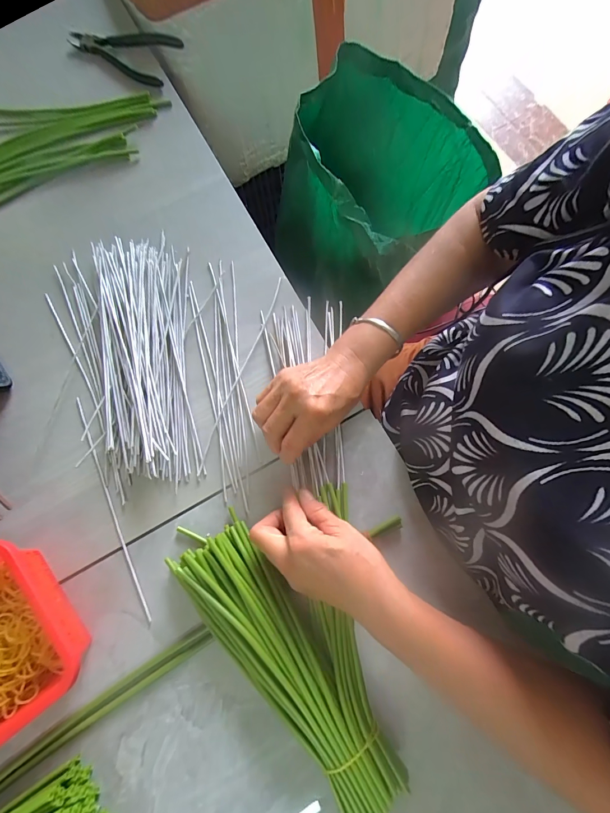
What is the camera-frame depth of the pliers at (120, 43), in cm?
46.4
